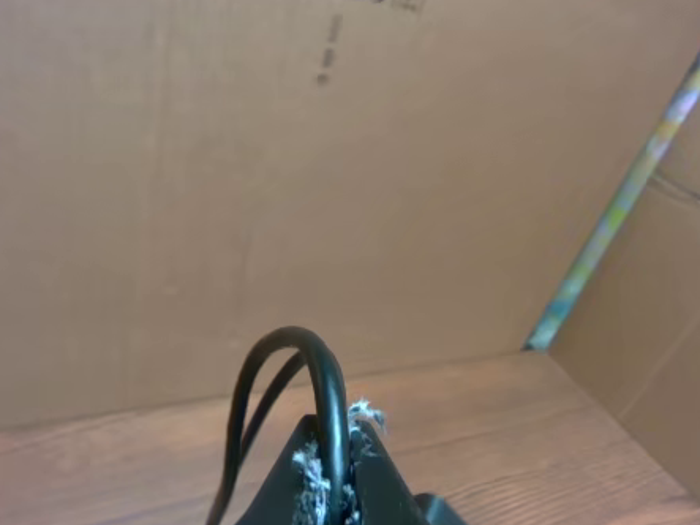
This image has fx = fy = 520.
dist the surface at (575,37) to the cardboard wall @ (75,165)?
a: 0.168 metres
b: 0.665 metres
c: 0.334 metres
b
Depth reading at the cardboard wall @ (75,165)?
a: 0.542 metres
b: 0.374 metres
a
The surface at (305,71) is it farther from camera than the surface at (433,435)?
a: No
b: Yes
a
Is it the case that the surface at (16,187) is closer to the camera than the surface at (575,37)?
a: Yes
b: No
a
